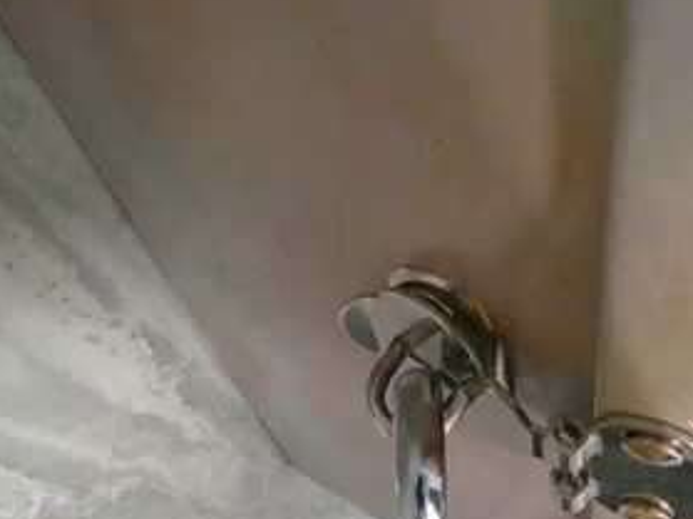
Estimate the distance between the camera and the point at 234,202.
A) 16.6 centimetres
B) 11.0 centimetres

B

Between the point at 117,199 and the point at 592,460, which is at greater depth?
A) the point at 117,199
B) the point at 592,460

A

Tell me if the point at 517,257 is beyond 4 centimetres from the camera.
A) No
B) Yes

B

Find the depth of the point at 16,343.
A) 8.4 centimetres
B) 12.5 centimetres
C) 5.6 centimetres

B

Estimate the camera's range to the point at 433,269.
A) 5.3 centimetres
B) 14.6 centimetres
C) 3.2 centimetres
D) 8.8 centimetres

D

What distance is the point at 453,140 from the camera at?
A) 7.2 centimetres
B) 30.2 centimetres
C) 14.8 centimetres
D) 3.6 centimetres

A

How much distance lies between the point at 234,202 and the point at 16,343, point to point?
A) 3.7 centimetres
B) 6.6 centimetres
C) 2.1 centimetres

A

